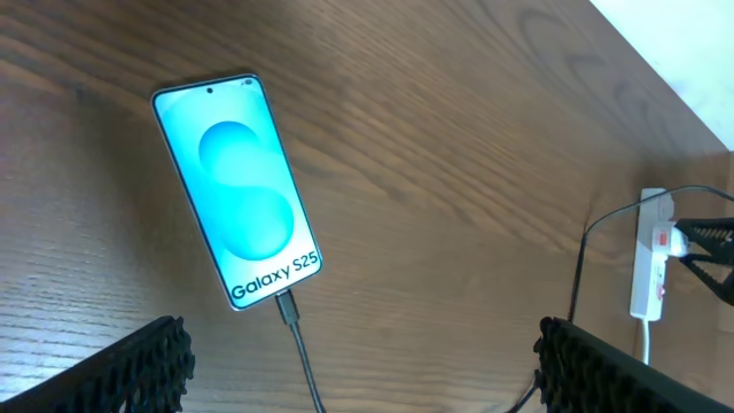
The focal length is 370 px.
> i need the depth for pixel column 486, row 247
393mm.
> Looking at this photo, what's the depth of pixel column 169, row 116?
223mm.
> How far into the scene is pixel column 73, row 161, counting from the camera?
203mm.
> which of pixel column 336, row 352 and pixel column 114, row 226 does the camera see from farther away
Pixel column 336, row 352.
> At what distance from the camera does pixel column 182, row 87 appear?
228mm.
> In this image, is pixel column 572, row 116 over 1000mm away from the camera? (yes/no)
No.
